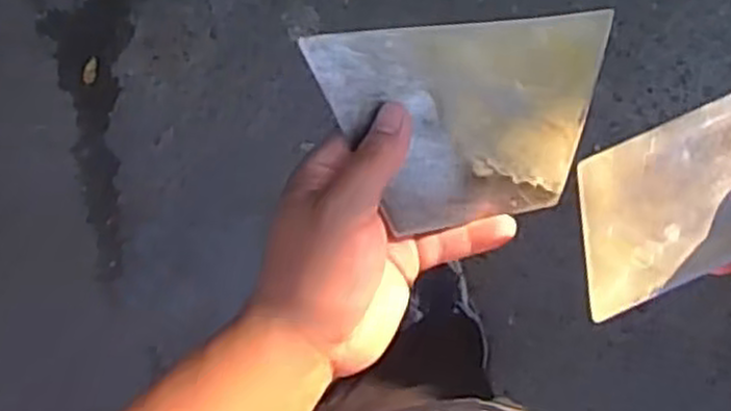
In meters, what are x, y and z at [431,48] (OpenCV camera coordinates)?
(0.035, -0.082, 0.411)

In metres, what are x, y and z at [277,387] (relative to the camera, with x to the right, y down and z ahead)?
(-0.038, 0.081, 0.384)

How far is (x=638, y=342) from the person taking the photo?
1.375 m

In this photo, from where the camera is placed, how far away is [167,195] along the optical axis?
151.4 cm

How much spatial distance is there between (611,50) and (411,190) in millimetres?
1111

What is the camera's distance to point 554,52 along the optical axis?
0.428 meters

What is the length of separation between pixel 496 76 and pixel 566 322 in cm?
105.9

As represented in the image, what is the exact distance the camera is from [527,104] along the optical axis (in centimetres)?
43.3

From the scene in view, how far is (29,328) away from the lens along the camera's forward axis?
155.2 centimetres

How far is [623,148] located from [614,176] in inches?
0.56

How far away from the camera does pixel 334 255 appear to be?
0.383m

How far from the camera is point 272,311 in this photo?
0.381 meters

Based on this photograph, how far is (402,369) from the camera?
4.381ft

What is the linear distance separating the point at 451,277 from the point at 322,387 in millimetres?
956

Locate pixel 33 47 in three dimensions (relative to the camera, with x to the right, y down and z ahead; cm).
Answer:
(-61.3, -30.0, 155.2)

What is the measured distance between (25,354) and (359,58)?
4.370 ft

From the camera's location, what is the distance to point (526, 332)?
1421 mm
